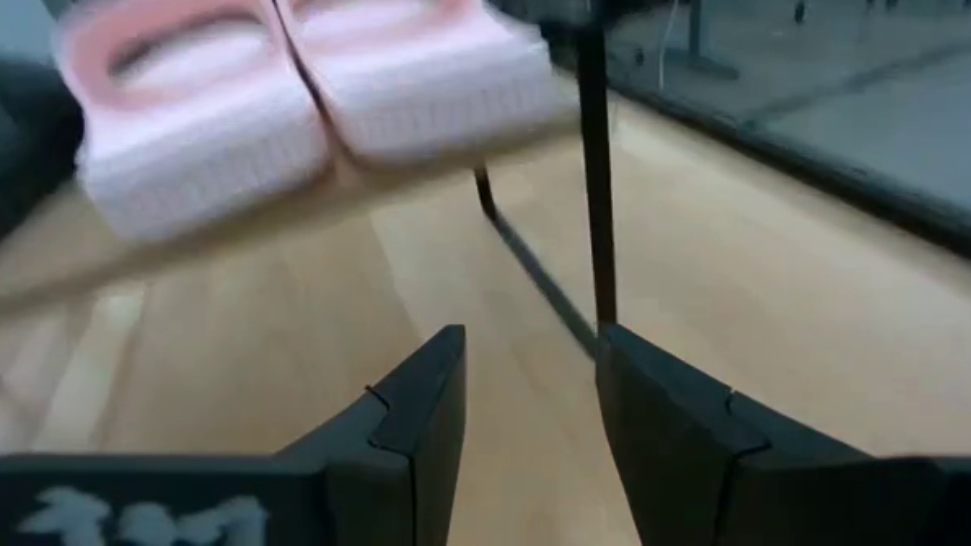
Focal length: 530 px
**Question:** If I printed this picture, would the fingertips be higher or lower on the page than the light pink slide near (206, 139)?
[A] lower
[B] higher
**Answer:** A

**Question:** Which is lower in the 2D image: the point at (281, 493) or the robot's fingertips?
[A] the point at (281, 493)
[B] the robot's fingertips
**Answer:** A

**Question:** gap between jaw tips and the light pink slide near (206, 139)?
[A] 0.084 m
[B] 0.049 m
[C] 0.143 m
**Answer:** C

